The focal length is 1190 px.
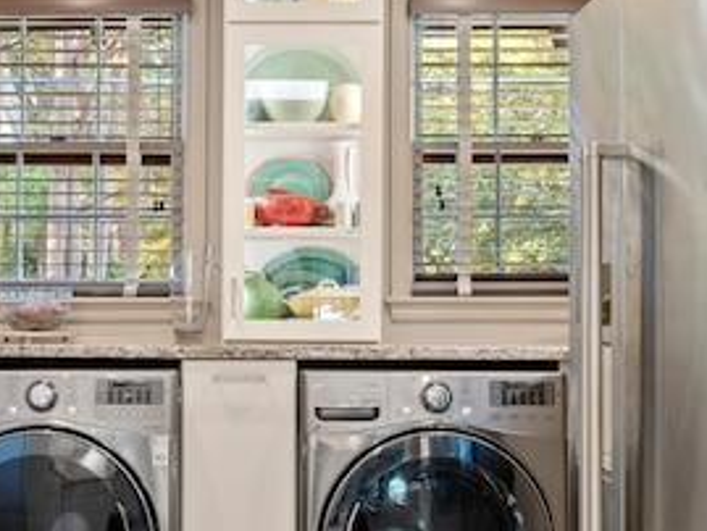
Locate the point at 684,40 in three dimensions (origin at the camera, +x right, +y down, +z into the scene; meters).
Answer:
(0.42, -0.29, 1.59)

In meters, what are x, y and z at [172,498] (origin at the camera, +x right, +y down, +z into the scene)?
(-0.45, 0.57, 2.90)

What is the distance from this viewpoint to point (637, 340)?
5.73 feet

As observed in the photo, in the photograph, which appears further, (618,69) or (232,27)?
(232,27)

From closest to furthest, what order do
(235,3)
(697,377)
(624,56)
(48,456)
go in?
(697,377) → (624,56) → (48,456) → (235,3)

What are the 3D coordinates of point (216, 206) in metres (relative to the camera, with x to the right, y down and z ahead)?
(-0.43, -0.19, 3.75)

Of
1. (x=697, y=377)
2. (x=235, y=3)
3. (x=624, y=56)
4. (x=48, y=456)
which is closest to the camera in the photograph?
(x=697, y=377)

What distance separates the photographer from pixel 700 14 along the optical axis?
153 cm

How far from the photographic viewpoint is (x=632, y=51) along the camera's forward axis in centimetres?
182

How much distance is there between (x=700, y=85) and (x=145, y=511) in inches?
71.8

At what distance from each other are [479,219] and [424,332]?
0.40 meters

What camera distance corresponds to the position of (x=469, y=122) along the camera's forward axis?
382 cm

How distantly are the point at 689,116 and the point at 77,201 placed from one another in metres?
2.54

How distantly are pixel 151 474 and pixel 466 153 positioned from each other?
5.02ft

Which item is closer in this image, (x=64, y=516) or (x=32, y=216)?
(x=64, y=516)

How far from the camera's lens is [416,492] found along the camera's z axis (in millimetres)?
2939

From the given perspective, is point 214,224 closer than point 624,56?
No

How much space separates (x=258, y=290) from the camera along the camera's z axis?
133 inches

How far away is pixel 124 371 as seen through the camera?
2909 millimetres

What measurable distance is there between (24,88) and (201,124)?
0.58 meters

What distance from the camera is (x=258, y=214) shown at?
340 centimetres

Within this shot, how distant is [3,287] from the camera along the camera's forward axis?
3.70 meters

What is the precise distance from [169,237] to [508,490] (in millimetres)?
1415
